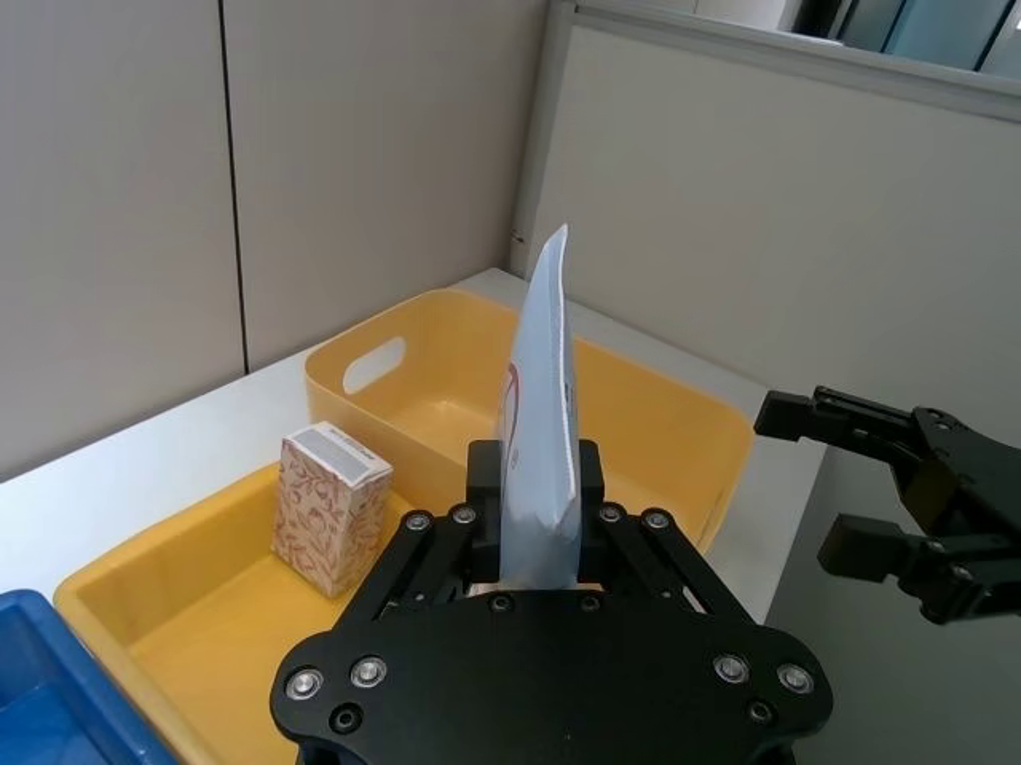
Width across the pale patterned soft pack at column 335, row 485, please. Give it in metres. 0.068
